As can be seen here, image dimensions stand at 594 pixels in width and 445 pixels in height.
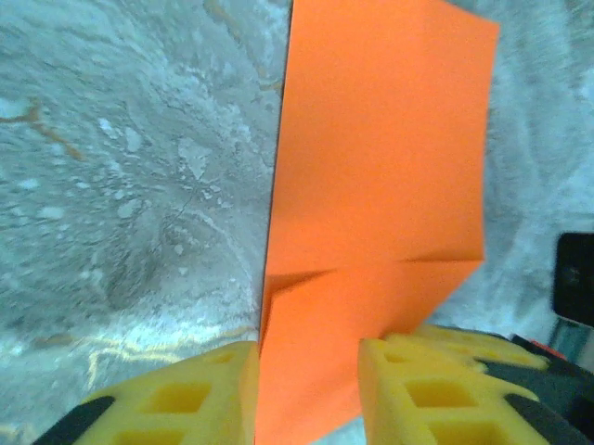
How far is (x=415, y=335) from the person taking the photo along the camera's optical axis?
15.7 centimetres

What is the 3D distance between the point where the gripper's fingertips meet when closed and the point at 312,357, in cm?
5.6

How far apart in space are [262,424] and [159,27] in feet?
0.457

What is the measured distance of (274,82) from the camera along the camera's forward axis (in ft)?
0.338

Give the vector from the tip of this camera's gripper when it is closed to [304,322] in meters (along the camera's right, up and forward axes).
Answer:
(0.000, -0.003, 0.045)

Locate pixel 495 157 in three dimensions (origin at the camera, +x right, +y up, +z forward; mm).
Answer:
(105, 36, 196)

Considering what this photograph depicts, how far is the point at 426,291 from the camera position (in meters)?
0.163

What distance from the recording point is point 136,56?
0.081 m

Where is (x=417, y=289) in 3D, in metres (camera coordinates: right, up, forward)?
(0.051, -0.030, 0.161)

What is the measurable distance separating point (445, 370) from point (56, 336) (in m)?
0.091

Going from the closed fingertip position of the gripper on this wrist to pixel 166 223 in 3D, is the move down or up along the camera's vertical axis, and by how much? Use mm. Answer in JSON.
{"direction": "up", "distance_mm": 35}

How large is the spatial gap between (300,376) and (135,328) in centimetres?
7.2

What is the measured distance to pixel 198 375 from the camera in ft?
0.234

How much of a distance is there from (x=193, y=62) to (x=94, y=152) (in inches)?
1.25

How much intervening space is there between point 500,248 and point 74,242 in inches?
9.57

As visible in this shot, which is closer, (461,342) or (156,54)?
(156,54)

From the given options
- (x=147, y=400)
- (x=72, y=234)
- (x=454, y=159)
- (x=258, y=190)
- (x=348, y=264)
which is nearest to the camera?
(x=147, y=400)

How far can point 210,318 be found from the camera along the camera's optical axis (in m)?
0.116

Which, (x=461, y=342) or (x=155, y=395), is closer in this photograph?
(x=155, y=395)

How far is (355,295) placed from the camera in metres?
0.147

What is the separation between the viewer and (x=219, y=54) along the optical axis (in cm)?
9.2

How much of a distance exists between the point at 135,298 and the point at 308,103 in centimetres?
7.6

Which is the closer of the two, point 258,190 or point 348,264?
point 258,190

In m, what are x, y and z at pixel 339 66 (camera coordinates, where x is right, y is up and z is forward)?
(0.012, 0.049, 0.114)

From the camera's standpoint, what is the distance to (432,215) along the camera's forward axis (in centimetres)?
16.5

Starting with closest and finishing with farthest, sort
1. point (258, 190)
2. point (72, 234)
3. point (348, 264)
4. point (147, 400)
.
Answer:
point (147, 400) < point (72, 234) < point (258, 190) < point (348, 264)

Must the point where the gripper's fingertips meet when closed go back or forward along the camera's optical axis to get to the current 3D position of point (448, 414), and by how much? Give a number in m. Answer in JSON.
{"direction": "back", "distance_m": 0.036}
